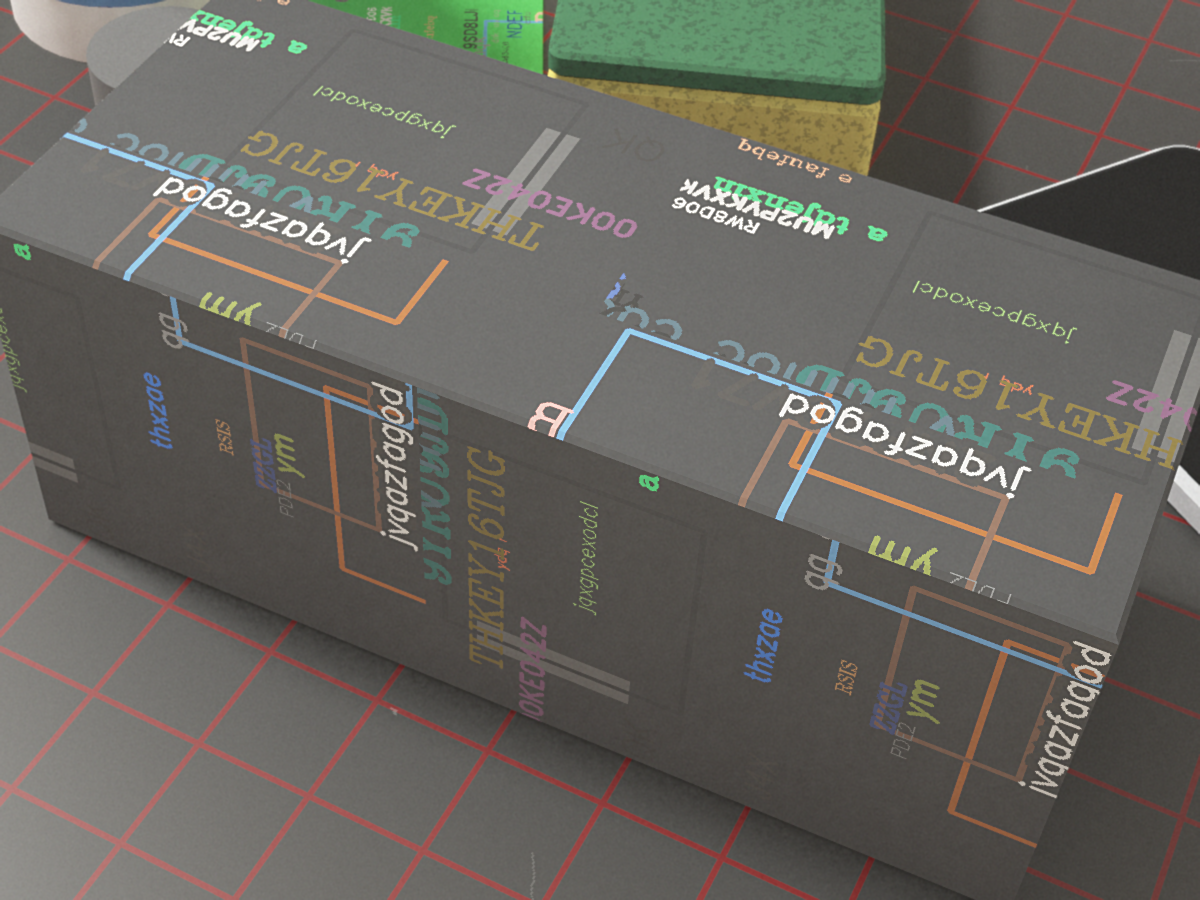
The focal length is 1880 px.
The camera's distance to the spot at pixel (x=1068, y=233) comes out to 37.8 cm.
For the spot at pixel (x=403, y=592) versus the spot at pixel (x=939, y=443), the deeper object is the spot at pixel (x=403, y=592).
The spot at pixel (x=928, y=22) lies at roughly 44.0 cm from the camera.
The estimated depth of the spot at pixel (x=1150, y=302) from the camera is 27.5 cm.
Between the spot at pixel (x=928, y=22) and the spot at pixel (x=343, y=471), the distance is 22.3 cm.
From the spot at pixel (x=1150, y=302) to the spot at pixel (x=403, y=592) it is 12.1 cm.
